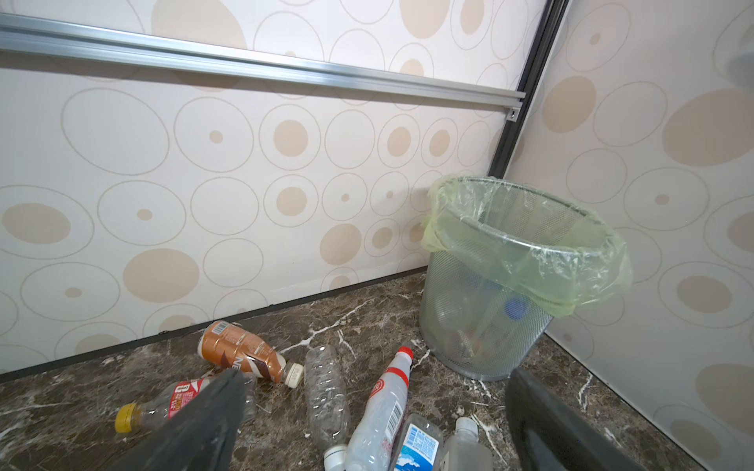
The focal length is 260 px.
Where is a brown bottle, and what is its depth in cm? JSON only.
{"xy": [231, 347], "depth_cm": 41.0}
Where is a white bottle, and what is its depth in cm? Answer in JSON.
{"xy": [370, 447], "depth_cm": 31.9}
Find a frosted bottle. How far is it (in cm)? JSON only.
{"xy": [328, 413], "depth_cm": 36.6}
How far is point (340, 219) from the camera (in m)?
0.59
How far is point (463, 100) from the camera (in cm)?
54.2
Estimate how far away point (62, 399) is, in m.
0.37
